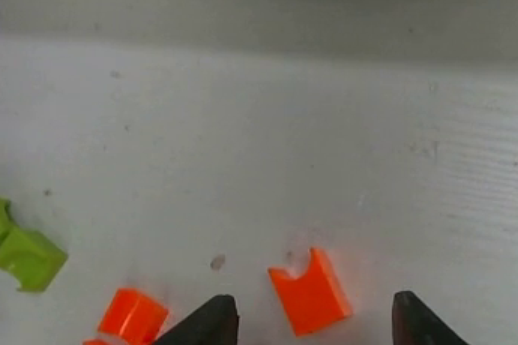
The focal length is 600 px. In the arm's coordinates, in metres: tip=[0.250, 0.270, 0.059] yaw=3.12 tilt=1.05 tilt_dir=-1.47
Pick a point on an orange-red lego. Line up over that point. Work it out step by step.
Orange-red lego: pixel (313, 299)
Spot straight below the gripper: (339, 309)
Offset right in the picture ~ -0.008 m
Offset up in the picture ~ 0.003 m
Picture right, in the arm's axes = (cos(yaw), sin(yaw)) = (cos(3.12), sin(3.12)) = (-1.000, 0.022)
Picture up, in the arm's axes = (-sin(yaw), cos(yaw)) = (-0.022, -1.000)
Move = offset right * picture right + offset up * picture up = -0.008 * (-1.000, 0.022) + 0.003 * (-0.022, -1.000) = (0.008, -0.003) m
Target = tip + move = (0.250, 0.270) + (0.008, -0.003) = (0.258, 0.267) m
Distance to move = sqrt(0.008**2 + (-0.003)**2) = 0.009 m
Lined up already (within 0.02 m)? 0.009 < 0.02, so yes
